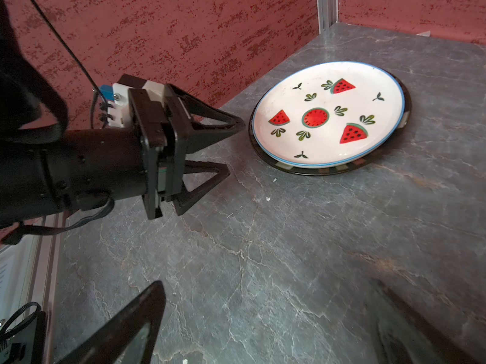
**Say left or right: where is the gripper relative to the white watermelon plate @ column 327, row 115 in the picture?**
Left

**Which side of the frame should the dark-rimmed plate @ column 321, row 170 be slid toward to align with the gripper?**
Left

**Which way in the image, up or down, should the robot move the white watermelon plate @ column 327, row 115 to put it at the dark-rimmed plate @ column 321, row 170?**
Down

